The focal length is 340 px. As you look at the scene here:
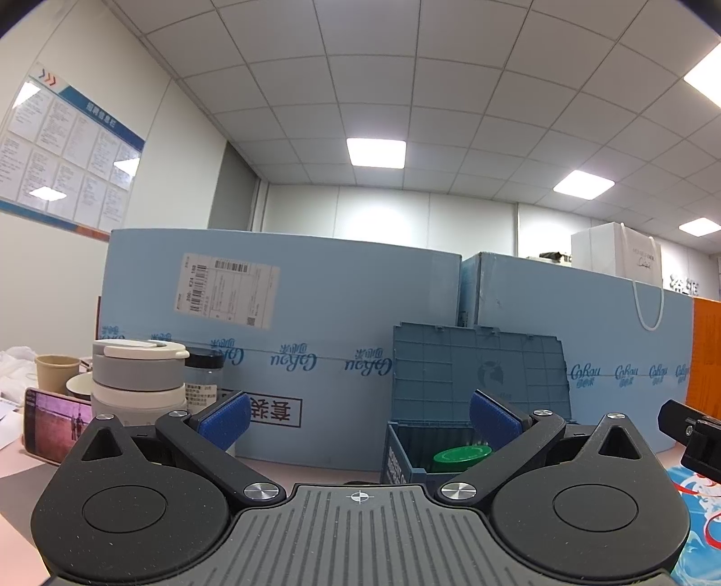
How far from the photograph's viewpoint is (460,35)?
1.445 metres

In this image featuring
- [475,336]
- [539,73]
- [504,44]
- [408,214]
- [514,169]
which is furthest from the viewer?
[408,214]

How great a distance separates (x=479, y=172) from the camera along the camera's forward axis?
3322 mm

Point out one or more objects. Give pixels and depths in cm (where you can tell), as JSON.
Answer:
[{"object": "dark-lidded jar", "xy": [204, 376], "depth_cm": 30.2}, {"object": "green round lid", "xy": [459, 455]}, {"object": "stacked grey-white container", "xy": [137, 378], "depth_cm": 18.7}, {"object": "phone", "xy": [54, 424]}, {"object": "paper cup", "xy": [56, 373]}, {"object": "blue plastic storage box", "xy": [403, 455], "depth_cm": 21.3}]

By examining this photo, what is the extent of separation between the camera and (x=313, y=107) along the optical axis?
96.97 inches

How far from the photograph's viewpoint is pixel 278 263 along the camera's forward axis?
374mm

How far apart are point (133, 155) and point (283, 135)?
159.3 cm

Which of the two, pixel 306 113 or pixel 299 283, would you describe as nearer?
pixel 299 283

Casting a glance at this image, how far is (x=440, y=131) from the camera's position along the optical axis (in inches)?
104.14

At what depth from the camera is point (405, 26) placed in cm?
144.8

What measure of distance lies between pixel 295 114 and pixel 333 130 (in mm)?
412

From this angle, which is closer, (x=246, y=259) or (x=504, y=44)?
(x=246, y=259)

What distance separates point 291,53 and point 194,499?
251.8 centimetres

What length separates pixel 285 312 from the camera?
374 mm

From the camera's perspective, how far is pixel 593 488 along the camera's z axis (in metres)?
0.052

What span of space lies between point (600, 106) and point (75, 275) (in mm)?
3728

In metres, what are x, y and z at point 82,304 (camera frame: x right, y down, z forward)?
(-1.734, -0.040, 1.555)

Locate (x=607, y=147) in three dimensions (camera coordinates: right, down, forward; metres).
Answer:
(2.192, -1.465, 2.149)
